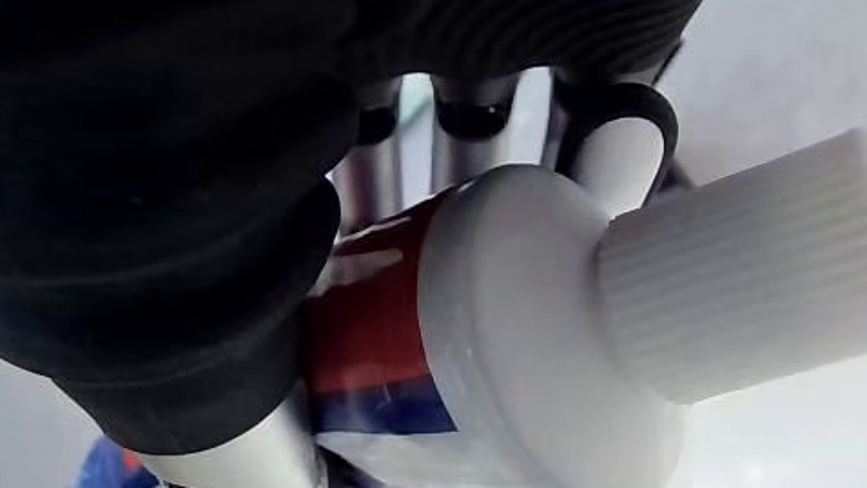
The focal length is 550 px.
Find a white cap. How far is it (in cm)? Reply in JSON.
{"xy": [780, 269], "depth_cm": 5.6}
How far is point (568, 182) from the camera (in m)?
0.075
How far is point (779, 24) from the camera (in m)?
0.358
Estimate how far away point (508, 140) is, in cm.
12.1
